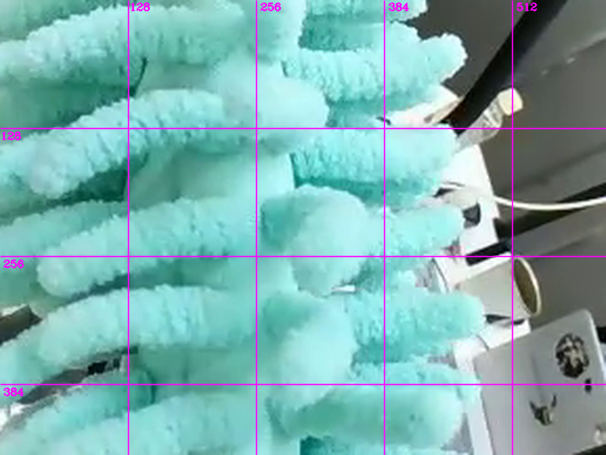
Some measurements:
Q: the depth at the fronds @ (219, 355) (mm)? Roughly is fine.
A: 93
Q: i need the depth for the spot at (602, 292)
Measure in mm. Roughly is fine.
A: 2318
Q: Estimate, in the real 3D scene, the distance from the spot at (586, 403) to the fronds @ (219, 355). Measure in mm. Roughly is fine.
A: 846
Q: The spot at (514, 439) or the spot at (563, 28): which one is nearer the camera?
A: spot at (514, 439)
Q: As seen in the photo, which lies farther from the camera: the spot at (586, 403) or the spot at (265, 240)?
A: spot at (586, 403)
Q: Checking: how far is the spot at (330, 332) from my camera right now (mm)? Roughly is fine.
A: 91
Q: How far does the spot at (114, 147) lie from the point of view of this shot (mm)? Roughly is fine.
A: 90
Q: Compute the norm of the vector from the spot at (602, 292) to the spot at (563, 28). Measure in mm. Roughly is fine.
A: 889
